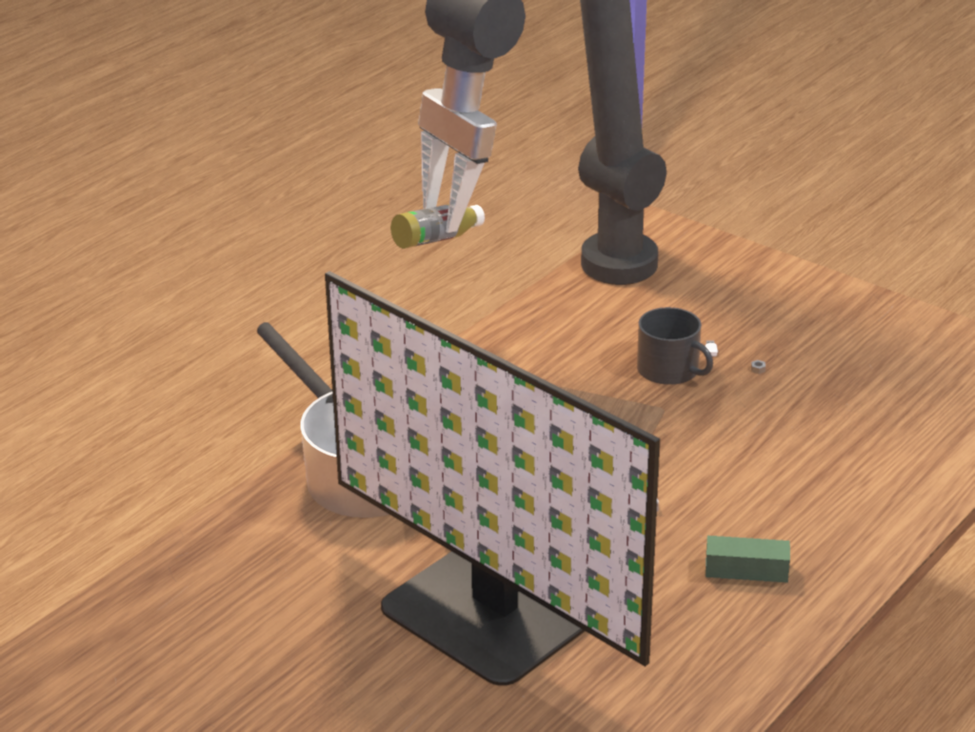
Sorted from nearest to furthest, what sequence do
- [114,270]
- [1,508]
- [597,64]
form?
[597,64] → [1,508] → [114,270]

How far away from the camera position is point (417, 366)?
7.403 feet

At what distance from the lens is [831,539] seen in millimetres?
2496

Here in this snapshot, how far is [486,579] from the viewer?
7.732ft

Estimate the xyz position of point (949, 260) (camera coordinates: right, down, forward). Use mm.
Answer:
(1024, -233, 4324)

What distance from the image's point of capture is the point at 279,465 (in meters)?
2.64

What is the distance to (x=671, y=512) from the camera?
100.30 inches

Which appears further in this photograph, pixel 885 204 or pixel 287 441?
pixel 885 204

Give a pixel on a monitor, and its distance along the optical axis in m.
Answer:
(493, 491), 2.253 m

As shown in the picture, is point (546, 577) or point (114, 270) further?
point (114, 270)

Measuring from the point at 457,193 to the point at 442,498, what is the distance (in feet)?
1.77

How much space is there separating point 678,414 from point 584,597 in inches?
22.65

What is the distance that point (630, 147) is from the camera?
291.7cm

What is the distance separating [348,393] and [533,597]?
338mm

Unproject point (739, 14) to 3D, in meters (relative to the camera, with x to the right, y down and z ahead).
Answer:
(0.705, -0.982, 5.463)

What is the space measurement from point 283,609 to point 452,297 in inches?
74.08

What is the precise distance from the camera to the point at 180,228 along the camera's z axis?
4.48 m

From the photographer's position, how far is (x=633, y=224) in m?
3.00

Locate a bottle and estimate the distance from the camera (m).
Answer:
(430,225), 2.722 m
